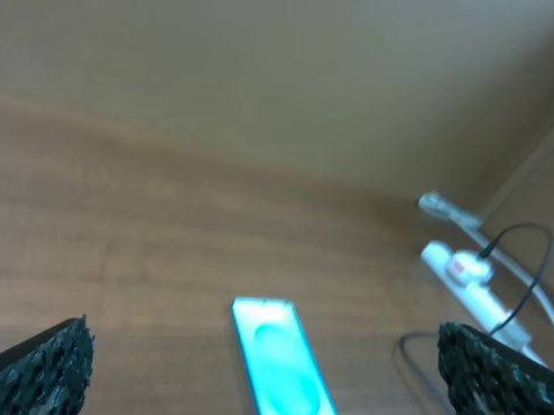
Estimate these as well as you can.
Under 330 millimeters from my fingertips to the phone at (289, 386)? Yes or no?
Yes

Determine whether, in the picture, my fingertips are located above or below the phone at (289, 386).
Above

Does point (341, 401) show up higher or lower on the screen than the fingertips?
Lower

